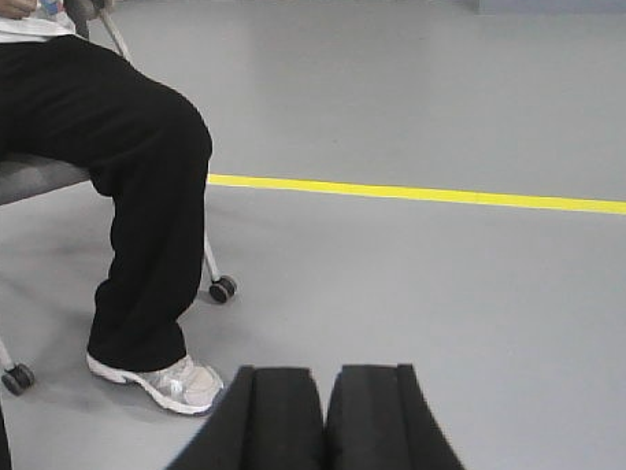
When you look at this photo, can you tell me which of the two, the seated person at (140, 188) or the spot at (247, 8), is positioned farther away from the camera that took it?
the spot at (247, 8)
What depth would a depth sensor at the camera report for the spot at (608, 70), in metres?
2.32 metres
Compute the norm of the vector from the seated person at (140, 188) to the spot at (608, 70). Measure in metres.
1.84 metres
depth of the spot at (400, 34)
Measure in metres.
2.80 metres
how far apart the spot at (580, 89) and the spot at (114, 372)
Measure in metres.
1.73 metres
